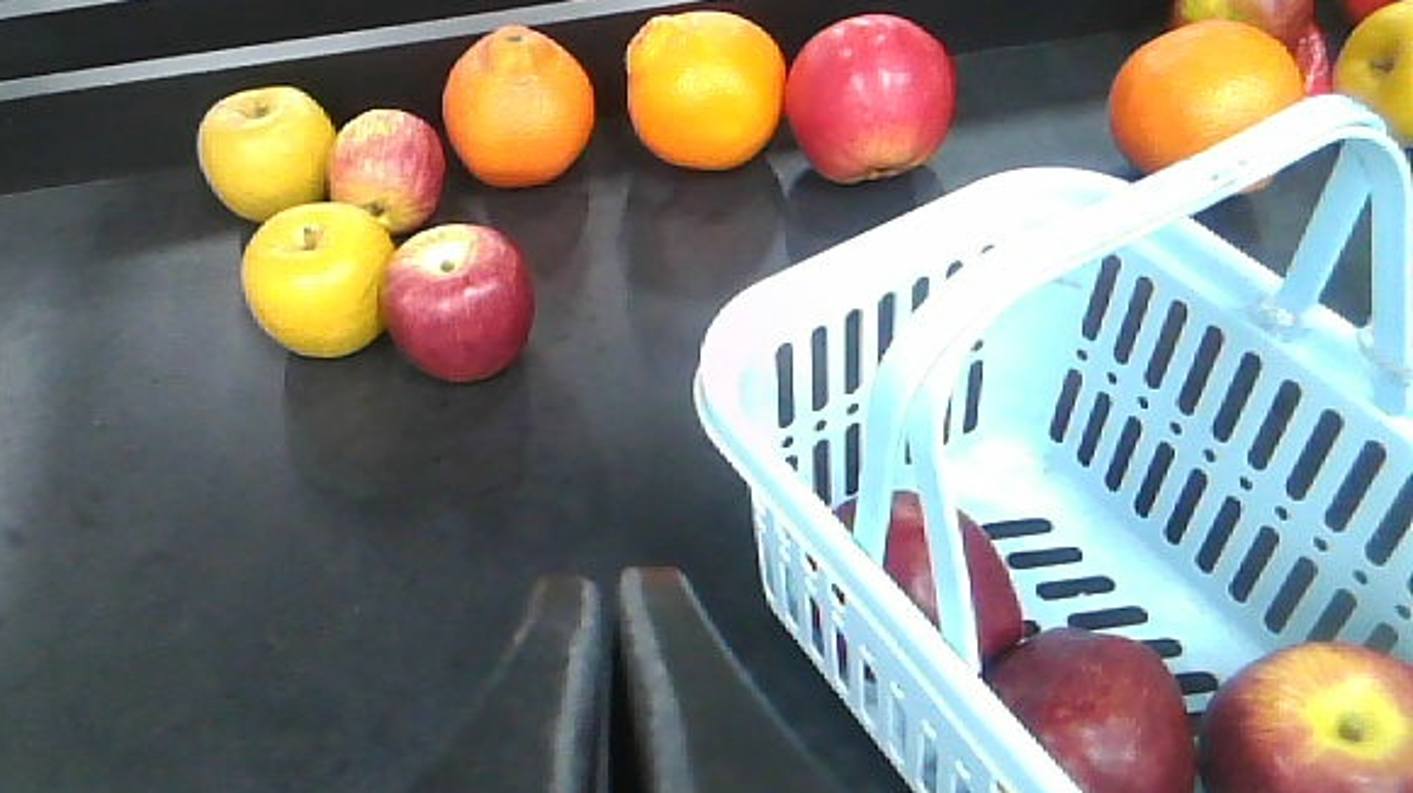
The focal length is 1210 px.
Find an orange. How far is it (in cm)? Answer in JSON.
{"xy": [708, 71], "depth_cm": 67.7}
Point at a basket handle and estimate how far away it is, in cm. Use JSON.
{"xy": [922, 363], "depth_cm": 30.1}
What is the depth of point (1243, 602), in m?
0.478
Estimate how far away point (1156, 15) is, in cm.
78.9
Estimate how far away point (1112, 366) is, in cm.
48.9
